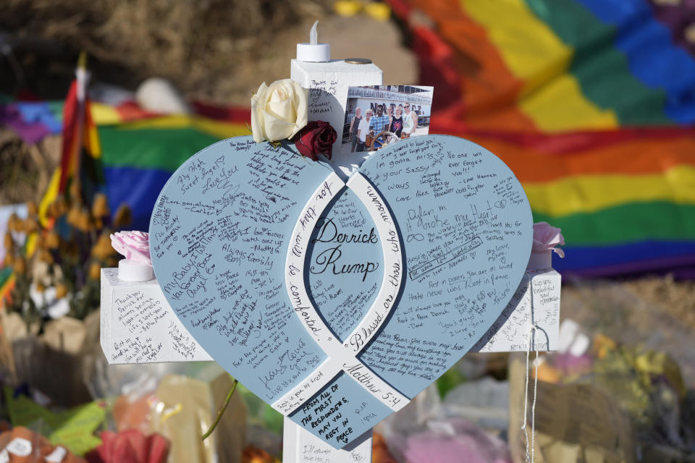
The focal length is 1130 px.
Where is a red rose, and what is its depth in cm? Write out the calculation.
Pixel: (316, 139)
Edges: (296, 146), (337, 133)
Span in the image = √((337 − 296)² + (146 − 133)²) = 43 px
Actual span ≈ 4.4 cm
Distance from the camera = focal length × actual span / span in the image = 1130 × 4.4 / 43 = 115.6 cm
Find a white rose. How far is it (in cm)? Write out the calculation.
Pixel: (279, 111)
Edges: (256, 141), (298, 84)
Span in the image = √((298 − 256)² + (141 − 84)²) = 71 px
Actual span ≈ 7.3 cm
Distance from the camera = focal length × actual span / span in the image = 1130 × 7.3 / 71 = 116.2 cm
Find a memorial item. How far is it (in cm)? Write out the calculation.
Pixel: (341, 271)
Edges: (158, 280), (526, 260)
Span in the image = √((526 − 158)² + (280 − 260)²) = 369 px
Actual span ≈ 40.1 cm
Distance from the camera = focal length × actual span / span in the image = 1130 × 40.1 / 369 = 122.8 cm
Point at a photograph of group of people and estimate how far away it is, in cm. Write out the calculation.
Pixel: (385, 116)
Edges: (343, 130), (431, 99)
Span in the image = √((431 − 343)² + (130 − 99)²) = 93 px
Actual span ≈ 10.2 cm
Distance from the camera = focal length × actual span / span in the image = 1130 × 10.2 / 93 = 123.9 cm
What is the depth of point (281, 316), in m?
1.23
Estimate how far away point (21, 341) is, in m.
1.75
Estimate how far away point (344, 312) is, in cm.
124.0
